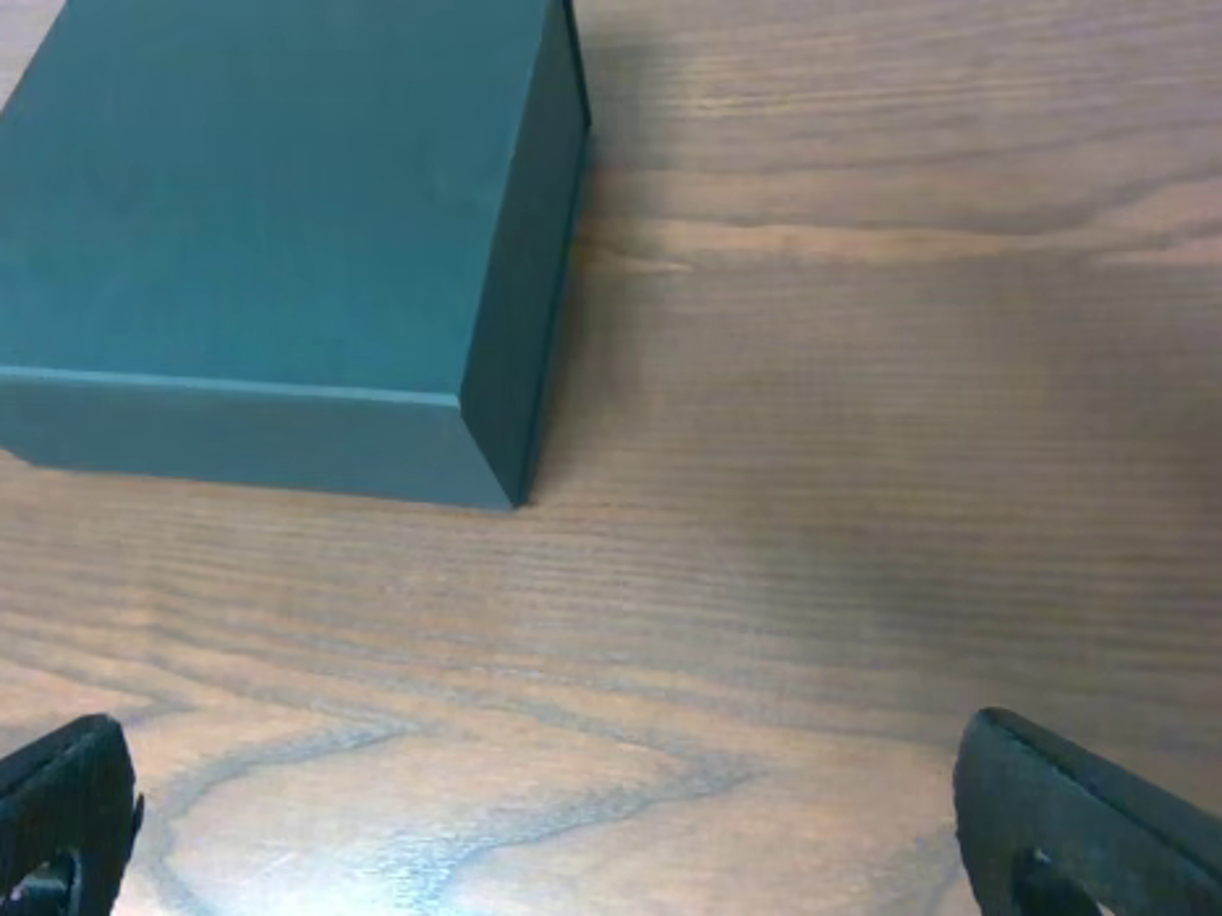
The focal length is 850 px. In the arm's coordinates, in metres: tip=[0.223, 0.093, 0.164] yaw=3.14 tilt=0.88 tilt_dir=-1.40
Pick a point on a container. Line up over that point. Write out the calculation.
Container: pixel (265, 223)
Going straight down, the gripper lands at: (654, 831)
Error right in the image: about -0.102 m
Error up in the image: about 0.168 m
Image right, in the arm's axes = (cos(yaw), sin(yaw)) = (cos(3.14), sin(3.14)) = (-1.000, 0.002)
Image up, in the arm's axes = (-sin(yaw), cos(yaw)) = (-0.002, -1.000)
Move = error right * image right + error up * image up = -0.102 * (-1.000, 0.002) + 0.168 * (-0.002, -1.000) = (0.102, -0.168) m
Goal = tip + move = (0.223, 0.093) + (0.102, -0.168) = (0.325, -0.075) m
Length of the move = sqrt(0.102^2 + (-0.168)^2) = 0.197 m
Lined up already (within 0.02 m)? 0.197 >= 0.02, so no
